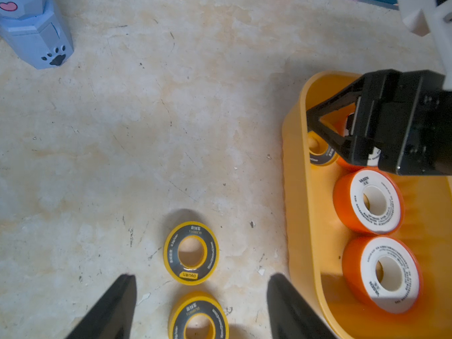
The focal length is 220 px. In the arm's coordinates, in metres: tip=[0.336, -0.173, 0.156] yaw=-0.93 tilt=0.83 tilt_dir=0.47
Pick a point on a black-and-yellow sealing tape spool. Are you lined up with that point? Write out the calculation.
Black-and-yellow sealing tape spool: pixel (194, 274)
Going straight down, the gripper lands at: (182, 262)
Gap right in the picture: about 0.011 m
Gap up in the picture: about -0.010 m
Picture right, in the arm's axes = (cos(yaw), sin(yaw)) = (cos(-0.93), sin(-0.93)) = (0.598, -0.802)
Picture up, in the arm's axes = (-sin(yaw), cos(yaw)) = (0.802, 0.598)
Move = gap right * picture right + gap up * picture up = 0.011 * (0.598, -0.802) + (-0.010) * (0.802, 0.598) = (-0.001, -0.015) m
Goal = tip + move = (0.336, -0.173) + (-0.001, -0.015) = (0.335, -0.188) m
Length of the move = sqrt((-0.001)^2 + (-0.015)^2) = 0.015 m
Lined up (within 0.02 m)? 0.015 < 0.02, so yes
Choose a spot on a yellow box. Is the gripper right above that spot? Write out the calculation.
Yellow box: pixel (439, 327)
Going straight down, the gripper lands at: (182, 262)
Gap right in the picture: about 0.223 m
Gap up in the picture: about -0.049 m
Picture right, in the arm's axes = (cos(yaw), sin(yaw)) = (cos(-0.93), sin(-0.93)) = (0.598, -0.802)
Picture up, in the arm's axes = (-sin(yaw), cos(yaw)) = (0.802, 0.598)
Move = gap right * picture right + gap up * picture up = 0.223 * (0.598, -0.802) + (-0.049) * (0.802, 0.598) = (0.094, -0.208) m
Goal = tip + move = (0.336, -0.173) + (0.094, -0.208) = (0.430, -0.381) m
Length of the move = sqrt(0.094^2 + (-0.208)^2) = 0.228 m
Lined up (within 0.02 m)? 0.228 >= 0.02, so no
